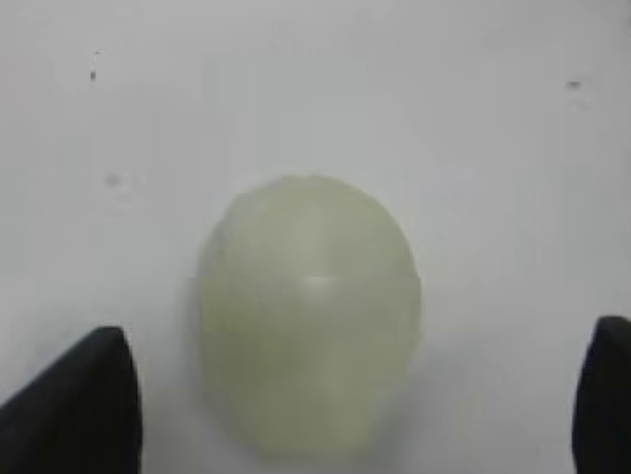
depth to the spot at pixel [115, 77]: 0.17m.
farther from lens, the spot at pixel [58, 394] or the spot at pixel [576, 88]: The spot at pixel [576, 88].
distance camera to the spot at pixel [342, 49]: 0.17m.
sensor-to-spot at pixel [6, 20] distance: 0.16m.
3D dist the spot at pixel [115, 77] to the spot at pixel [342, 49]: 0.04m.
